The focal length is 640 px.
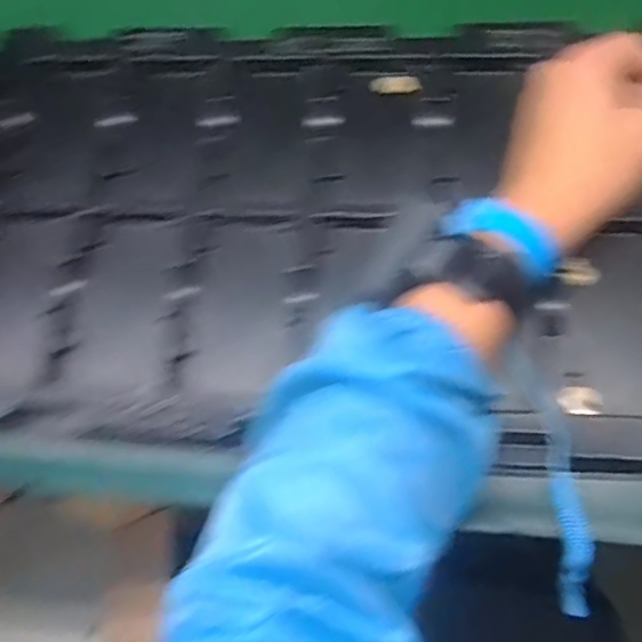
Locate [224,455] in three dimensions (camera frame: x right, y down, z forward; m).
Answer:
(-0.058, 0.083, 0.406)

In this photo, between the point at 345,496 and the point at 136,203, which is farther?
the point at 136,203

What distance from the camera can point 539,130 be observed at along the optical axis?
38.0 centimetres

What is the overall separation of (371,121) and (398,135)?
0.025 metres

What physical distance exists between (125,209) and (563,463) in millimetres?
347

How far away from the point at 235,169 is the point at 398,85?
0.140 metres

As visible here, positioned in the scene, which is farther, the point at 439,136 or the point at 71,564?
the point at 71,564

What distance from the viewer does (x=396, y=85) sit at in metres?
0.489

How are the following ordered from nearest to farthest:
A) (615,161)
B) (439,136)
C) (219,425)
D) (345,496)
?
(345,496)
(615,161)
(219,425)
(439,136)

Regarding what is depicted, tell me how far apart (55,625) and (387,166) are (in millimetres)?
1141

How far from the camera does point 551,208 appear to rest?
37.3cm

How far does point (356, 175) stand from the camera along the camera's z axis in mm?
457

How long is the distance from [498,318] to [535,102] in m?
0.143

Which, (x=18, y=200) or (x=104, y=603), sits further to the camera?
(x=104, y=603)

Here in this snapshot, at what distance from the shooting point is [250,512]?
1.012 ft

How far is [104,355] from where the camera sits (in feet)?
1.453

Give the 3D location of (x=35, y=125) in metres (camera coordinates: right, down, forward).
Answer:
(-0.214, -0.149, 0.511)

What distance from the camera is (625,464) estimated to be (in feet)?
1.151

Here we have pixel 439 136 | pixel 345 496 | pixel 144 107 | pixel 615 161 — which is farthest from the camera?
pixel 144 107

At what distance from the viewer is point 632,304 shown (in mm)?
398

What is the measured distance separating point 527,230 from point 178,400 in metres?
0.239

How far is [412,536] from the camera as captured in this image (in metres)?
0.302

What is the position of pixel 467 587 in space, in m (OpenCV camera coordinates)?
(0.127, 0.229, 0.546)
